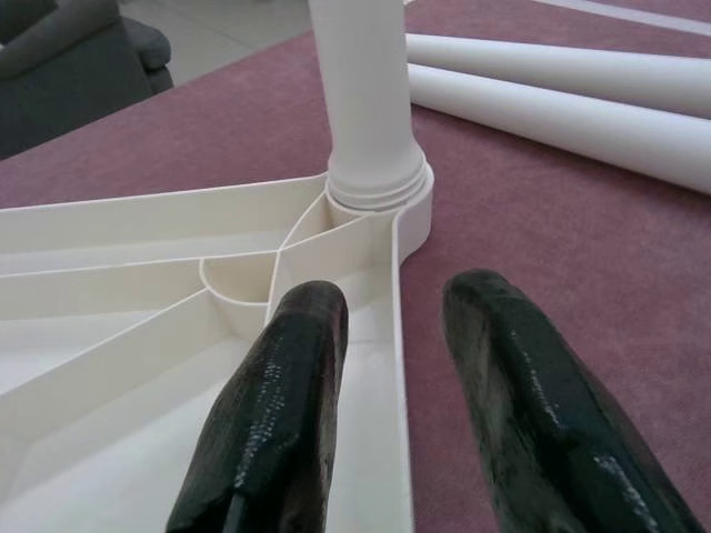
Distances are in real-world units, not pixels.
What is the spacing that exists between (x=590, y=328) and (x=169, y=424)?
167mm

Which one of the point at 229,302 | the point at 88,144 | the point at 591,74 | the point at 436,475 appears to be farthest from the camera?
the point at 88,144

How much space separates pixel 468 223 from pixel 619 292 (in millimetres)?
72

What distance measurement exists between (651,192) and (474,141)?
9.6 cm

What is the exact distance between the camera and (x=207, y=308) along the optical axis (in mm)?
191

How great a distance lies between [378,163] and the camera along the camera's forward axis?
0.600 feet

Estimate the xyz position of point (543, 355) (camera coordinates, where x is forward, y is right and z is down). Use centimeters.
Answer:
(6.4, 2.6, 1.3)

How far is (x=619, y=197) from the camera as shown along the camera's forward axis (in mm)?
213

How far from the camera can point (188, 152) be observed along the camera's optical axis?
32.8cm

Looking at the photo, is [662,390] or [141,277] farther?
[141,277]

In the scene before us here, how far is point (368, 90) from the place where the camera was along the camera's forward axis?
0.539 ft

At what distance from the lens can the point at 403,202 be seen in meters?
0.19

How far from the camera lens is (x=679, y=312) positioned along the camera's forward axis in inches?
6.59

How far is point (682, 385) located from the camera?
0.15m

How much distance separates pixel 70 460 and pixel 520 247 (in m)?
0.20

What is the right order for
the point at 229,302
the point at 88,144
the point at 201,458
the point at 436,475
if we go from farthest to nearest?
the point at 88,144
the point at 229,302
the point at 436,475
the point at 201,458

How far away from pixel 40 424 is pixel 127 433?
0.03 metres

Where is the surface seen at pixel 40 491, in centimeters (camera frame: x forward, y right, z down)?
(16.7, -11.8, 8.4)

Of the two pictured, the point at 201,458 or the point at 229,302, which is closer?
the point at 201,458

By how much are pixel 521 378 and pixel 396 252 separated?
0.12 meters

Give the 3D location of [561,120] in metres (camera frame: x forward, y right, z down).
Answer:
(0.231, 0.104, -0.074)

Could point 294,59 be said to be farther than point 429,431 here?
Yes

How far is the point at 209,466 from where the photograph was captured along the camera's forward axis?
0.06 m
